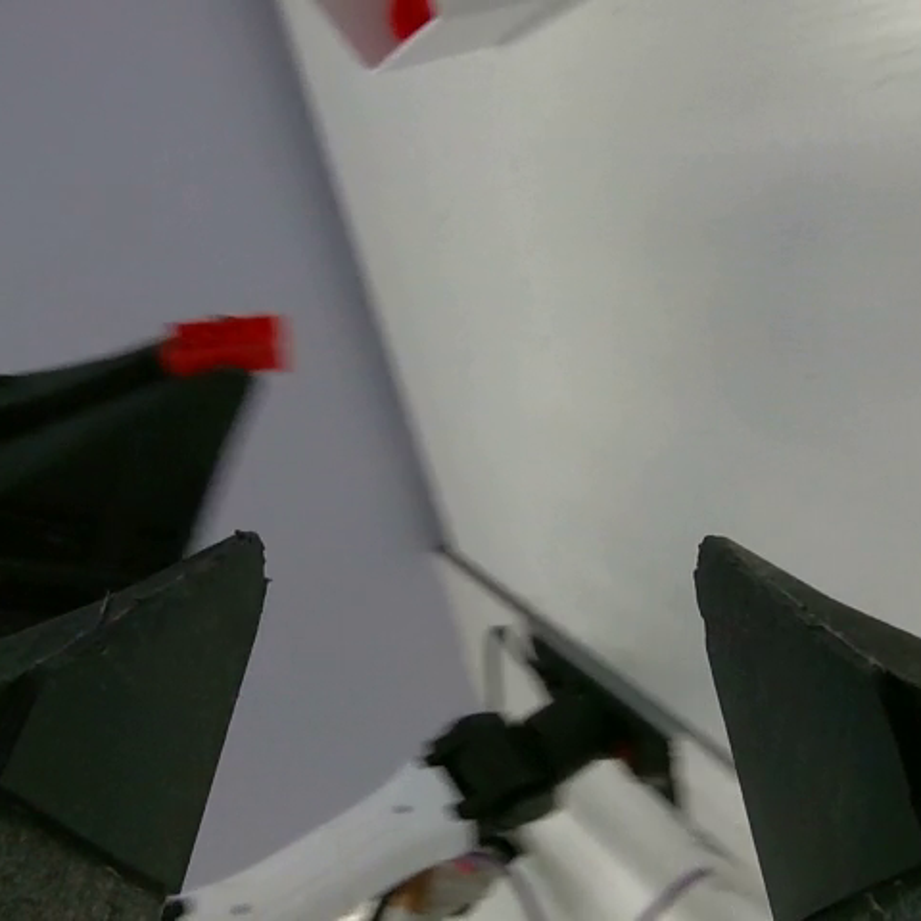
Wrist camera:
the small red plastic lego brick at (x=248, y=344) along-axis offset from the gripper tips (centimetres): 7.8
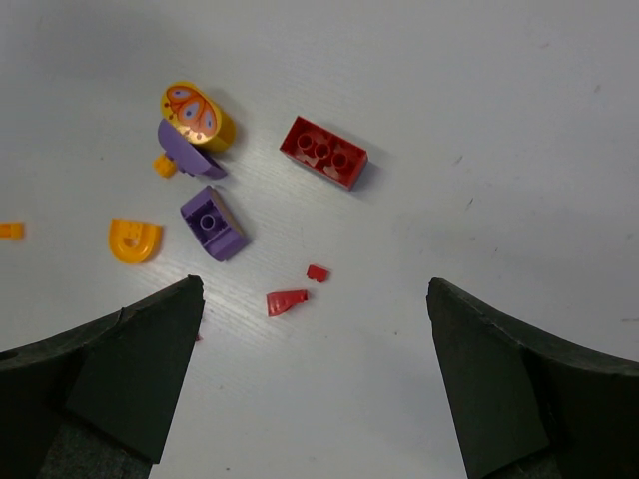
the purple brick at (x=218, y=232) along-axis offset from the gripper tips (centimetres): 14.0
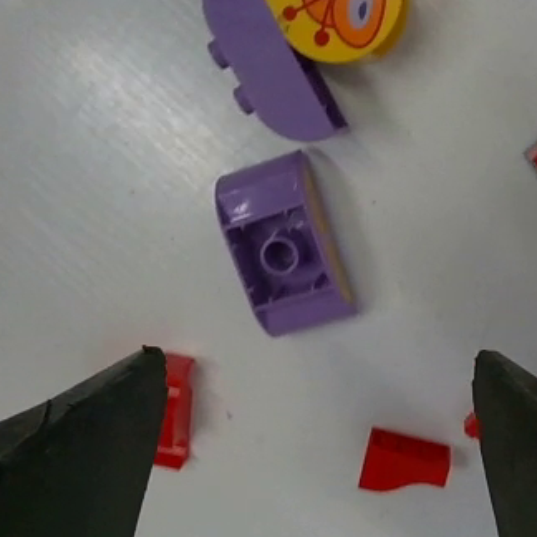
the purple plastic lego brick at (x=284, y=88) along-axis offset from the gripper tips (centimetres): 8.9
